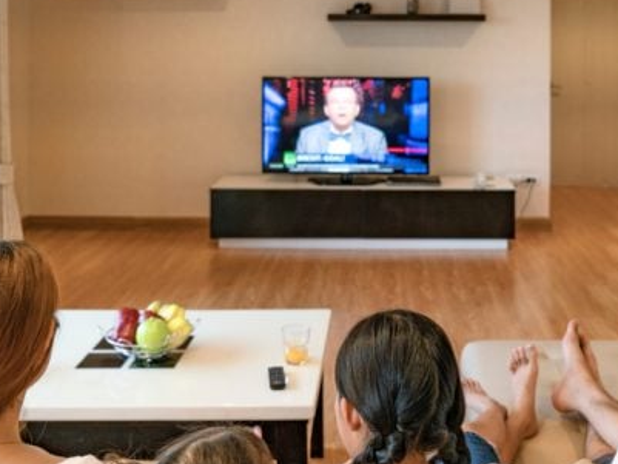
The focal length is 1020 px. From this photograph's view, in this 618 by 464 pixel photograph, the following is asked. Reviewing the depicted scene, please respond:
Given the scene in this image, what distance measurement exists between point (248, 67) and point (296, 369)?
5364mm

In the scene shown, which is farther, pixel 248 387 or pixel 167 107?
pixel 167 107

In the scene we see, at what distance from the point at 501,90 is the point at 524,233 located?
111cm

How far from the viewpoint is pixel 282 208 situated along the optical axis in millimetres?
7266

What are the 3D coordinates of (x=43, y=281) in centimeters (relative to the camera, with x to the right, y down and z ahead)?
(-35, 7, 139)

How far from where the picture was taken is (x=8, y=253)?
4.57 ft

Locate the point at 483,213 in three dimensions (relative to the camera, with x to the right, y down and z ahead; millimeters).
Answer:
(1220, -131, 7112)

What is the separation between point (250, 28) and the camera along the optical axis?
7.84 metres

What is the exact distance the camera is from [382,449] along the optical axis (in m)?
1.37

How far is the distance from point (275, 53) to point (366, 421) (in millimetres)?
6639

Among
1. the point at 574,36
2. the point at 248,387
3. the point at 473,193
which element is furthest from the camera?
the point at 574,36

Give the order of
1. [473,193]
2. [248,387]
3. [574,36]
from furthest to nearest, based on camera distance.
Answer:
[574,36] → [473,193] → [248,387]

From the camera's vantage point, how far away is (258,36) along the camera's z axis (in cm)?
784

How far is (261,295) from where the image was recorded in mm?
5850

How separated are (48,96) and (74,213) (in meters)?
0.92

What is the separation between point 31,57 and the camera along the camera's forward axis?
8.07 meters

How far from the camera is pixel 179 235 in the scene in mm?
7915

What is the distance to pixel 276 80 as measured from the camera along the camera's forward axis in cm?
739

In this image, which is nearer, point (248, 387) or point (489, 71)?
point (248, 387)

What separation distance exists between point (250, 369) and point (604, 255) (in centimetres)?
461

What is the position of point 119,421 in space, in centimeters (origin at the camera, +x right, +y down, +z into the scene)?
(-45, 46, 250)

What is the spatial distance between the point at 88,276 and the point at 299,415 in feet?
13.4

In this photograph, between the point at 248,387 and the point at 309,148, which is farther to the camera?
the point at 309,148
